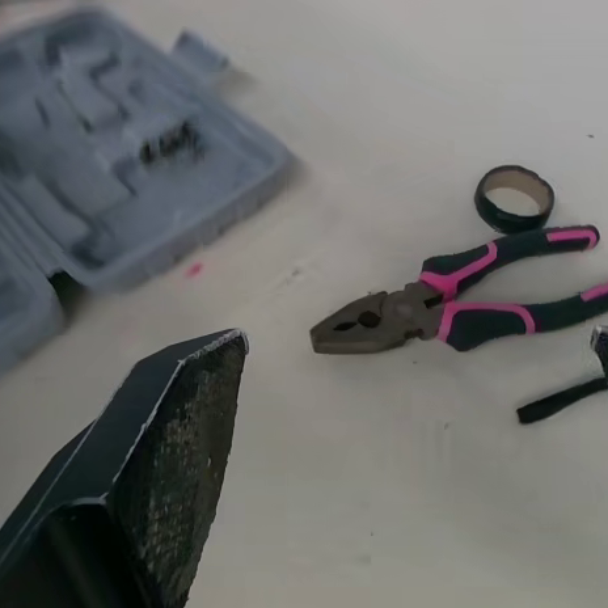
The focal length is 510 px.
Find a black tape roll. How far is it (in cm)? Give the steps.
Pixel: (515, 177)
Edge pixels: (480, 183), (548, 217)
Size in pixels = √((548 − 480)² + (217 − 183)²) = 76 px
Actual size ≈ 4.2 cm
Depth = focal length × actual size / size in pixels = 510 × 4.2 / 76 = 28.2 cm
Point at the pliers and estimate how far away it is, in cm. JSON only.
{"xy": [378, 321], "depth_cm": 23.1}
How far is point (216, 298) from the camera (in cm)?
25.0
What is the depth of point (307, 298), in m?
0.253
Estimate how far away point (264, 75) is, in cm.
34.6
